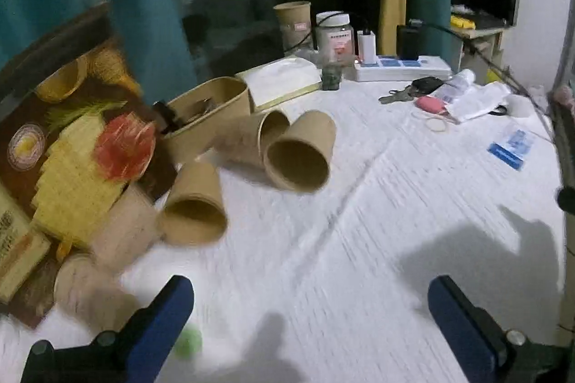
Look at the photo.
The physical width of the brown paper cup at pixel (x=298, y=159) comes out to 7.2 cm.
